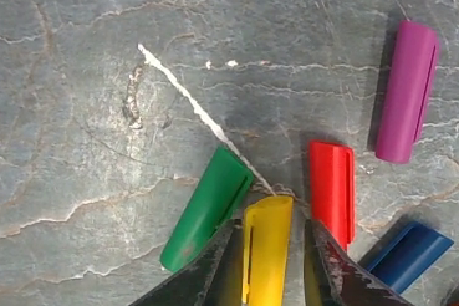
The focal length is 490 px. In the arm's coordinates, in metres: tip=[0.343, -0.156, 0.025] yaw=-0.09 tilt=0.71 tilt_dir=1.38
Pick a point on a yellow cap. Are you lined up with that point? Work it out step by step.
Yellow cap: pixel (268, 218)
Spot straight below the gripper: (272, 231)
Offset right in the picture ≈ -0.001 m
Offset up in the picture ≈ 0.005 m
Picture right, in the arm's axes = (cos(yaw), sin(yaw)) = (cos(-0.09), sin(-0.09)) = (0.996, -0.090)
Picture up, in the arm's axes = (-sin(yaw), cos(yaw)) = (0.090, 0.996)
Move = offset right × picture right + offset up × picture up = -0.001 × (0.996, -0.090) + 0.005 × (0.090, 0.996) = (-0.001, 0.005) m
Goal = tip + move = (0.343, -0.156) + (-0.001, 0.005) = (0.342, -0.151) m
Distance to move = √((-0.001)² + 0.005²) = 0.005 m
Lined up (within 0.02 m)? 0.005 < 0.02, so yes
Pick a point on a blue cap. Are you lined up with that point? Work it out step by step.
Blue cap: pixel (417, 246)
Spot straight below the gripper: (272, 231)
Offset right in the picture ≈ 0.047 m
Offset up in the picture ≈ -0.008 m
Picture right, in the arm's axes = (cos(yaw), sin(yaw)) = (cos(-0.09), sin(-0.09)) = (0.996, -0.090)
Picture up, in the arm's axes = (-sin(yaw), cos(yaw)) = (0.090, 0.996)
Move = offset right × picture right + offset up × picture up = 0.047 × (0.996, -0.090) + (-0.008) × (0.090, 0.996) = (0.046, -0.012) m
Goal = tip + move = (0.343, -0.156) + (0.046, -0.012) = (0.389, -0.168) m
Distance to move = √(0.046² + (-0.012)²) = 0.048 m
Lined up (within 0.02 m)? 0.048 ≥ 0.02, so no
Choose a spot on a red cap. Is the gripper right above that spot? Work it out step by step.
Red cap: pixel (331, 166)
Spot straight below the gripper: (272, 231)
Offset right in the picture ≈ 0.018 m
Offset up in the picture ≈ 0.020 m
Picture right, in the arm's axes = (cos(yaw), sin(yaw)) = (cos(-0.09), sin(-0.09)) = (0.996, -0.090)
Picture up, in the arm's axes = (-sin(yaw), cos(yaw)) = (0.090, 0.996)
Move = offset right × picture right + offset up × picture up = 0.018 × (0.996, -0.090) + 0.020 × (0.090, 0.996) = (0.020, 0.018) m
Goal = tip + move = (0.343, -0.156) + (0.020, 0.018) = (0.363, -0.138) m
Distance to move = √(0.020² + 0.018²) = 0.027 m
Lined up (within 0.02 m)? 0.027 ≥ 0.02, so no
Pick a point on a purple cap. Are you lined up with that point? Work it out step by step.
Purple cap: pixel (414, 60)
Spot straight below the gripper: (272, 231)
Offset right in the picture ≈ 0.043 m
Offset up in the picture ≈ 0.051 m
Picture right, in the arm's axes = (cos(yaw), sin(yaw)) = (cos(-0.09), sin(-0.09)) = (0.996, -0.090)
Picture up, in the arm's axes = (-sin(yaw), cos(yaw)) = (0.090, 0.996)
Move = offset right × picture right + offset up × picture up = 0.043 × (0.996, -0.090) + 0.051 × (0.090, 0.996) = (0.047, 0.047) m
Goal = tip + move = (0.343, -0.156) + (0.047, 0.047) = (0.390, -0.109) m
Distance to move = √(0.047² + 0.047²) = 0.066 m
Lined up (within 0.02 m)? 0.066 ≥ 0.02, so no
